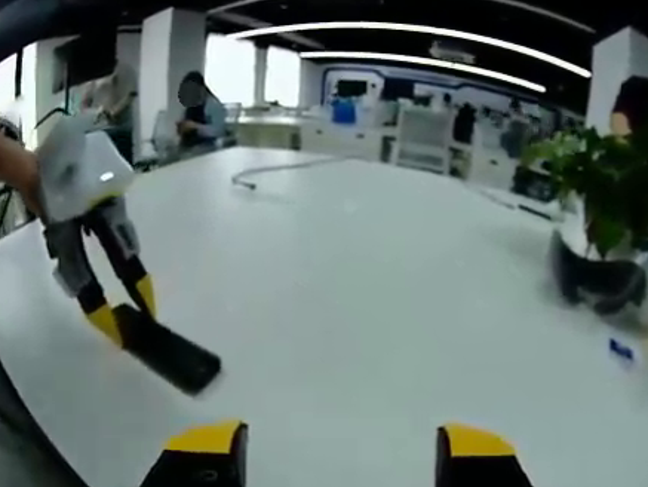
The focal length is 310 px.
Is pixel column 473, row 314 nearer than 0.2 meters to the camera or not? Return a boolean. False
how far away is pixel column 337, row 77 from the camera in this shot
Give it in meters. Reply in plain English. The distance between the lens and pixel column 337, row 77 is 5.367 meters.
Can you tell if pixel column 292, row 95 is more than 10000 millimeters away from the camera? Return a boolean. False
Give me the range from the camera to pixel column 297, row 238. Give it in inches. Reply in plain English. Pixel column 297, row 238 has a depth from the camera of 18.9 inches.
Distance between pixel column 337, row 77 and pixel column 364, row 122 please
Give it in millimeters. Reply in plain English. Pixel column 337, row 77 and pixel column 364, row 122 are 2848 millimeters apart.
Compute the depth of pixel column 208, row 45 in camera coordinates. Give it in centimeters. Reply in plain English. The distance between the lens and pixel column 208, row 45 is 393.2 centimeters.
